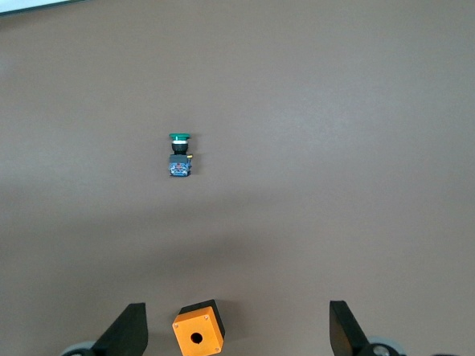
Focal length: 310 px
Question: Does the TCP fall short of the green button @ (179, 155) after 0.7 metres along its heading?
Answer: No

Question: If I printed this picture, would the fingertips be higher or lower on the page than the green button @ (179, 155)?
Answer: Lower

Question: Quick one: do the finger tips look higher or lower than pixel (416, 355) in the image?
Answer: Higher

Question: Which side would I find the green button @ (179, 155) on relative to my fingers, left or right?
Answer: Left

